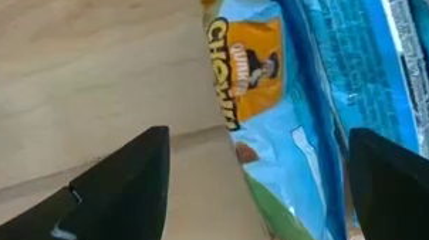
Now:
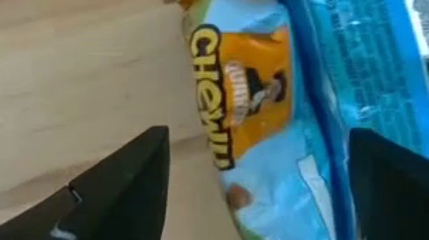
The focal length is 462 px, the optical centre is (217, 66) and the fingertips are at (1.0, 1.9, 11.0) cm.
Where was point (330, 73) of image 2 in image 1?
[325, 65]
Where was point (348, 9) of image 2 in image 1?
[339, 15]
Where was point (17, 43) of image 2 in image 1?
[91, 47]
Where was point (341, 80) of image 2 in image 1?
[334, 71]
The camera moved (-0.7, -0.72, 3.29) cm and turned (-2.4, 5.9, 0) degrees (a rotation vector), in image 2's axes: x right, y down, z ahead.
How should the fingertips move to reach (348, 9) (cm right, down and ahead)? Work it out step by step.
Match in image 1: (339, 15)
Lens distortion: small
Without the rotation = (339, 15) rotated by (2.4, -5.9, 0) degrees = (290, -3)
Disparity in x = 290 − 348 = -58 px
Pixels from centre = 290 − 217 = 73 px
Depth = (focal length × move right − pixels from centre × move ahead) ÷ disparity = (462 × (-0.7) − 73 × 3.29) ÷ (-58) = (-323.4 − 240.17) ÷ (-58) = -563.57 ÷ (-58) = 9.7 cm
Right of the camera = (x − centre x) × depth ÷ focal length = (348 − 217) × 9.7 ÷ 462 = 2.8 cm
Down from the camera = (y − centre y) × depth ÷ focal length = (9 − 66) × 9.7 ÷ 462 = -1.2 cm
From the fingertips = (right, down, depth) − fingertips = (2.8, -1.2, 9.7) − (1.0, 1.9, 11.0) = (1.8, -3.1, -1.3) cm
Between the fingers? no
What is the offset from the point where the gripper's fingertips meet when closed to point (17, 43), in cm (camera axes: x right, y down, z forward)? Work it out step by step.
Match in image 1: (91, 47)
Lens distortion: small
Without the rotation = (91, 47) rotated by (2.4, -5.9, 0) degrees = (38, 27)
Disparity in x = 38 − 17 = 21 px
Pixels from centre = 38 − 217 = -179 px
Depth = (focal length × move right − pixels from centre × move ahead) ÷ disparity = (462 × (-0.7) − (-179) × 3.29) ÷ 21 = (-323.4 − (-588.91)) ÷ 21 = 265.51 ÷ 21 = 12.6 cm
Right of the camera = (x − centre x) × depth ÷ focal length = (17 − 217) × 12.6 ÷ 462 = -5.5 cm
Down from the camera = (y − centre y) × depth ÷ focal length = (43 − 66) × 12.6 ÷ 462 = -0.6 cm
From the fingertips = (right, down, depth) − fingertips = (-5.5, -0.6, 12.6) − (1.0, 1.9, 11.0) = (-6.5, -2.5, 1.6) cm
Between the fingers? no
